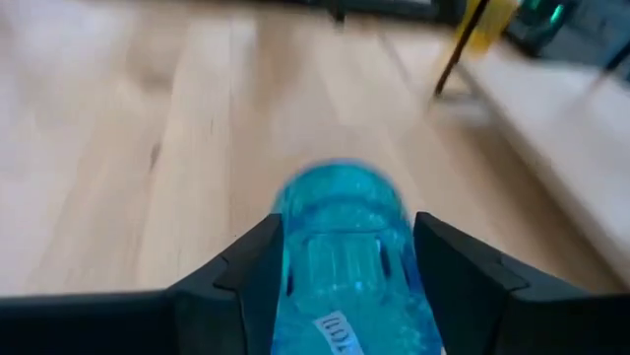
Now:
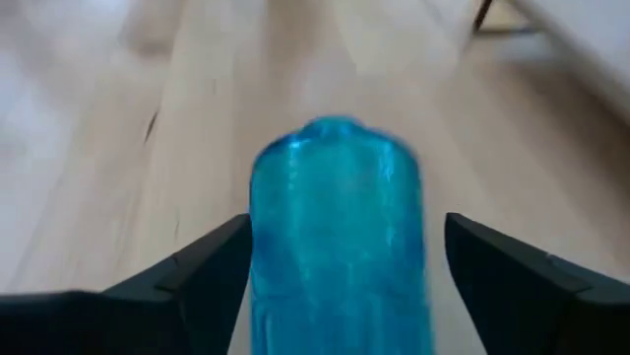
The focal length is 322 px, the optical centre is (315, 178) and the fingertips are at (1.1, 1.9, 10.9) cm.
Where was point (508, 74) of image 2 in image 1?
[459, 132]
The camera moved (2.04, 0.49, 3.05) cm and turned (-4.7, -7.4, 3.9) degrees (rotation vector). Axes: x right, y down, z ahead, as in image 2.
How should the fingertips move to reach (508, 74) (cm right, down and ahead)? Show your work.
In image 1: (459, 132)
Lens distortion: small, but there's too little parallax to triangulate reliably
Depth by eye ≈ 26.0 cm
Right of the camera ≈ 15.8 cm
Down from the camera ≈ -8.4 cm
Offset = (right, down, depth) − fingertips = (15.8, -8.4, 26.0) − (1.1, 1.9, 10.9) = (14.7, -10.3, 15.1) cm
Would closing now pinch that exact spot? no
